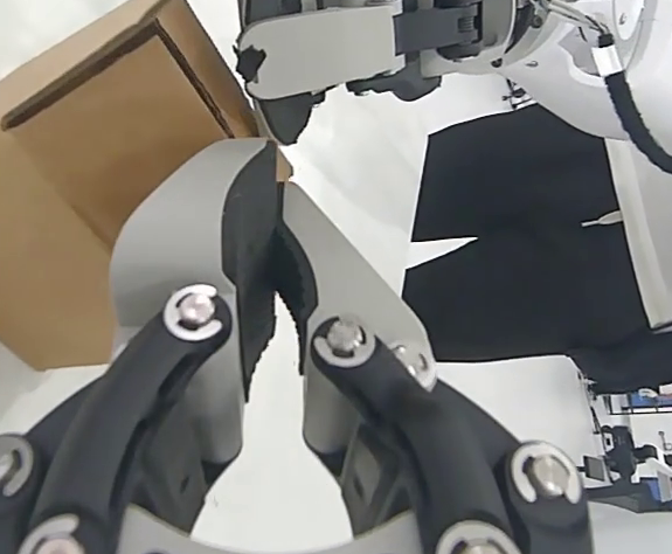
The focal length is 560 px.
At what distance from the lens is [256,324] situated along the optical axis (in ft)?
0.371

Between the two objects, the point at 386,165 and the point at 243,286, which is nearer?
the point at 243,286

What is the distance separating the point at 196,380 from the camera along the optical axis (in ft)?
0.271

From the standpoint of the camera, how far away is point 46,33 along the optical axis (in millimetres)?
205

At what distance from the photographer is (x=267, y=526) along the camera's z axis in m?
0.287

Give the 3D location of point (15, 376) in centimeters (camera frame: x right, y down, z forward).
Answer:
(-10.7, 3.4, 18.1)

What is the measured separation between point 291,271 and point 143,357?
4.0 centimetres

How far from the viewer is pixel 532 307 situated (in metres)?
0.710

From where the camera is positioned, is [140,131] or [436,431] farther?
[140,131]

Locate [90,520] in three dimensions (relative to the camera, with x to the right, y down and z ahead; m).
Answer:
(-0.027, 0.027, 0.062)

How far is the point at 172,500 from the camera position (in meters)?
0.082

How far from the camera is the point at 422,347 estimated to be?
9.3cm

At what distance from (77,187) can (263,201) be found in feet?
0.151

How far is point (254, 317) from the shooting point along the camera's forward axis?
112mm

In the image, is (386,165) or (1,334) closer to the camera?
(1,334)

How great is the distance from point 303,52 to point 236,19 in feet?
0.703

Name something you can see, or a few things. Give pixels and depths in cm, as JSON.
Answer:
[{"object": "carton", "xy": [6, 224], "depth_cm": 13.4}]
